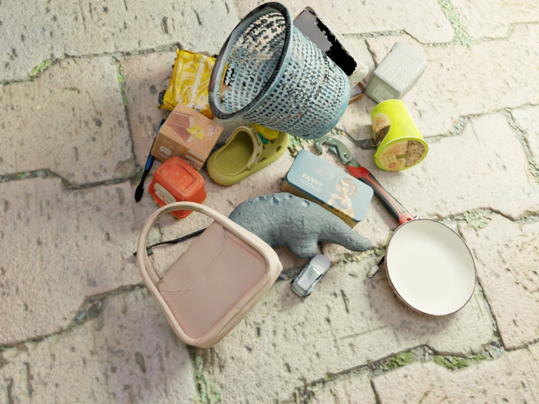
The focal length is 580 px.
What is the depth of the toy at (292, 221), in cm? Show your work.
Edge pixels: (241, 203), (365, 251)
True size ~ 24.0 cm
Size in the image = sqrt((365 - 241)**2 + (251 - 203)**2) = 133 px
Depth = focal length * true size / size in the image = 580 * 24.0 / 133 = 104.7 cm
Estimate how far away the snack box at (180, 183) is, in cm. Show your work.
Edge pixels: (159, 165), (202, 203)
True size ~ 10.1 cm
Size in the image = sqrt((202 - 159)**2 + (203 - 165)**2) = 57 px
Depth = focal length * true size / size in the image = 580 * 10.1 / 57 = 102.8 cm
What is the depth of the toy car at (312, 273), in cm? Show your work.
Edge pixels: (326, 256), (296, 294)
True size ~ 8.9 cm
Size in the image = sqrt((326 - 296)**2 + (294 - 256)**2) = 48 px
Depth = focal length * true size / size in the image = 580 * 8.9 / 48 = 107.5 cm
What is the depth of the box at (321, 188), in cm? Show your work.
Edge pixels: (289, 168), (368, 208)
True size ~ 17.0 cm
Size in the image = sqrt((368 - 289)**2 + (208 - 168)**2) = 89 px
Depth = focal length * true size / size in the image = 580 * 17.0 / 89 = 110.8 cm
